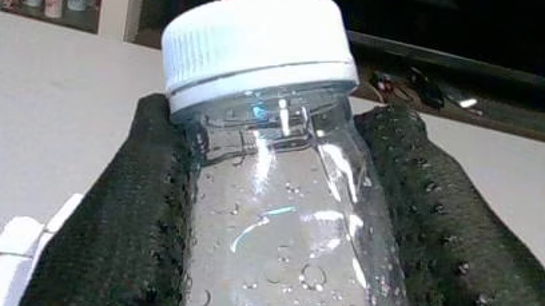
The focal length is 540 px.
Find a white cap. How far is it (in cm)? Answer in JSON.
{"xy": [259, 40], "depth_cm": 8.0}
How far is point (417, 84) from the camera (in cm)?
112.3
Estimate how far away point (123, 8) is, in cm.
107.1
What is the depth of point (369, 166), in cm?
8.6
